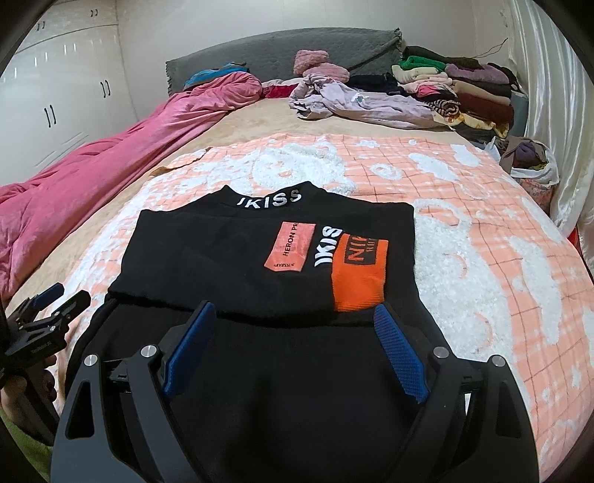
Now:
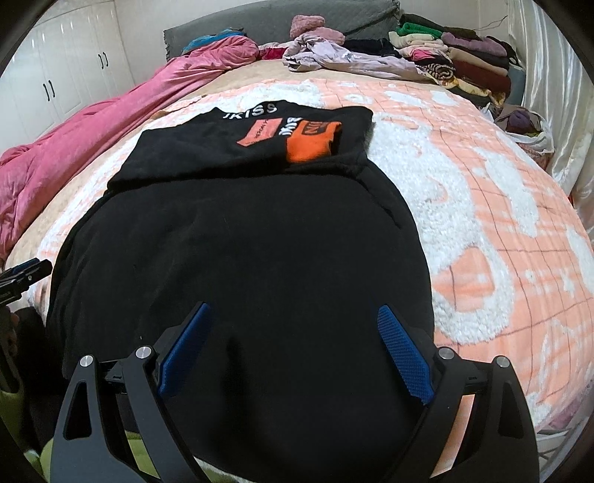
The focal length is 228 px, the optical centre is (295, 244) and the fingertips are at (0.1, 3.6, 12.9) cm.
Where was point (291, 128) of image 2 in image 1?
[330, 248]
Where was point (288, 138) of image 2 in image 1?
[330, 274]
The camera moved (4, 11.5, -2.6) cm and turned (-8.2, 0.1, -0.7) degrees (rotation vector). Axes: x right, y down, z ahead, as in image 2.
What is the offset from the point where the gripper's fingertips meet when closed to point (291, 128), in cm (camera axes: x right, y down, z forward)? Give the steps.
Same point in image 1: (330, 248)
Lens distortion: too large to triangulate
Depth by eye ≈ 25.4 cm
Right of the camera ≈ -0.5 cm
Down from the camera ≈ -14.2 cm
From the fingertips = (right, down, depth) - fingertips = (-0.5, -14.2, 25.4) - (0.1, 3.6, 12.9) = (-0.6, -17.8, 12.5) cm
Between the fingers? no
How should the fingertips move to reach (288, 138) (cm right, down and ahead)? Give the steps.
Same point in image 1: (330, 274)
Lens distortion: too large to triangulate
Depth by eye ≈ 23.3 cm
Right of the camera ≈ -0.8 cm
Down from the camera ≈ -11.8 cm
From the fingertips = (right, down, depth) - fingertips = (-0.8, -11.8, 23.3) - (0.1, 3.6, 12.9) = (-0.9, -15.4, 10.4) cm
Between the fingers? no
